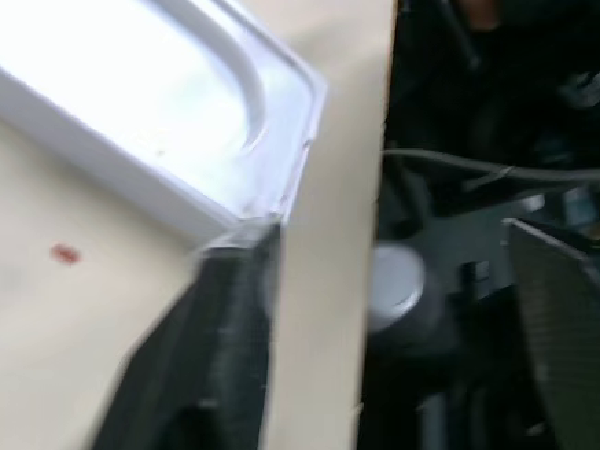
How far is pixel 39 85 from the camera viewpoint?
0.14 m

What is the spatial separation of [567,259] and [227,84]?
14.8 cm

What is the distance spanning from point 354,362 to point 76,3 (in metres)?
0.15

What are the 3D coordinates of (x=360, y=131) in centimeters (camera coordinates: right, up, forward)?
(2.9, 4.5, 25.4)

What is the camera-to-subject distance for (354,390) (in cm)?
19.1

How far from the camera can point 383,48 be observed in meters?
0.30

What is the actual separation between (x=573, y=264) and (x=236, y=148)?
0.13 m

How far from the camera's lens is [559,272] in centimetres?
8.1

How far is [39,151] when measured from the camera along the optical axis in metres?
0.14

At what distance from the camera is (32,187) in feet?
0.46

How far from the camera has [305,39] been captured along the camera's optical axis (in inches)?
9.89

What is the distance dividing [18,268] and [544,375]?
0.12m

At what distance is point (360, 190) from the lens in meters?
0.24

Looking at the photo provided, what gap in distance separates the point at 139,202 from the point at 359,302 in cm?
9.3

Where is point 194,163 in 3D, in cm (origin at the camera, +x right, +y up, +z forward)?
(-3.1, 1.8, 16.5)

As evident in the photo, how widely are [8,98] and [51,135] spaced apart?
13 mm

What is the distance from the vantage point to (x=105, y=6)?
17.4 cm

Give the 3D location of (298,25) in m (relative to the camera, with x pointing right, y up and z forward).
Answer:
(0.000, 0.094, 0.251)
